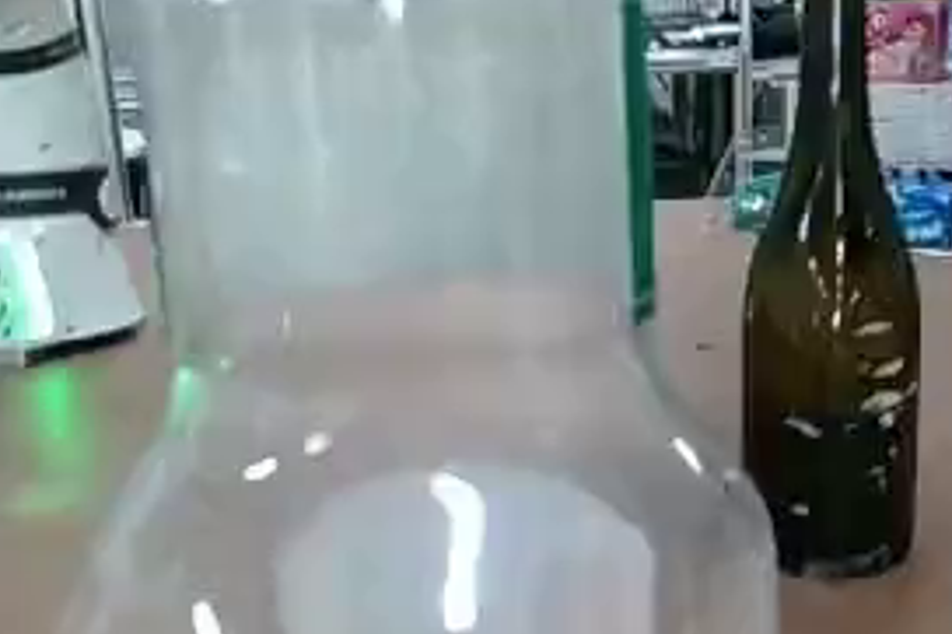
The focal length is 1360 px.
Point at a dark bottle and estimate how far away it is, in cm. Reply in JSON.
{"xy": [831, 313], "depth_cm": 62.4}
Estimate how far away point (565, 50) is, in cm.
10.2
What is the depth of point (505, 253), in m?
0.102
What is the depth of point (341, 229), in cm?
10.0
